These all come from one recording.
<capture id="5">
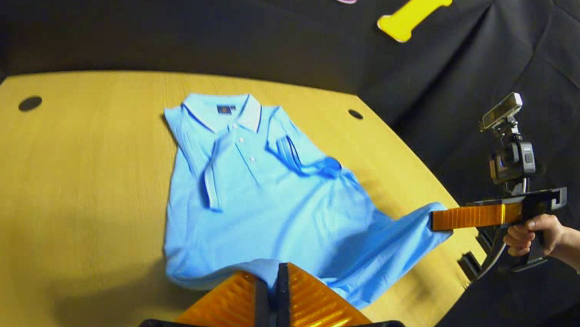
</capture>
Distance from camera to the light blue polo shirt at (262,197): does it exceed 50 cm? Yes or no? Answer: No.
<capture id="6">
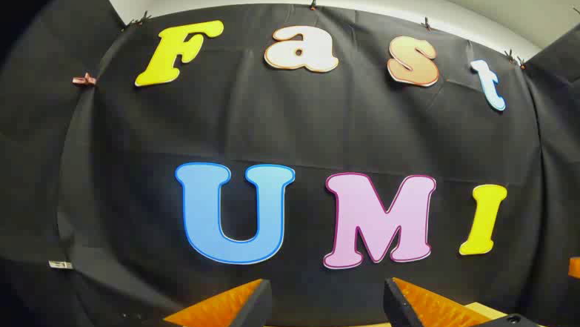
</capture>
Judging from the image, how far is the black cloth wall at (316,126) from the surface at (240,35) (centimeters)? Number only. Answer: 45.6
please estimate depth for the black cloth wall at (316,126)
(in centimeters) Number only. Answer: 65.2
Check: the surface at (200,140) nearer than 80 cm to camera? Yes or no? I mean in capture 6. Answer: Yes.
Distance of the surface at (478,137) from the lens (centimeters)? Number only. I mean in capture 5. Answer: 76.2
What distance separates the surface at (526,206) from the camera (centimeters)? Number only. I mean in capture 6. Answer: 58.3
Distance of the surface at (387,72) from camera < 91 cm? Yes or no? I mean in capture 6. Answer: Yes.
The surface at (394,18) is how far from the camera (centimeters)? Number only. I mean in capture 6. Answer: 70.6
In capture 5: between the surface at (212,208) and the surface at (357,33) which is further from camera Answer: surface at (357,33)
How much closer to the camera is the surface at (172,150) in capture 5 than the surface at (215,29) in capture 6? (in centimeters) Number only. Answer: 33.1
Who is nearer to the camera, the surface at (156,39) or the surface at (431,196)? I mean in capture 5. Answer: surface at (156,39)
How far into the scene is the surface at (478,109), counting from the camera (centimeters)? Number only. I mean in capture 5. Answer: 71.1
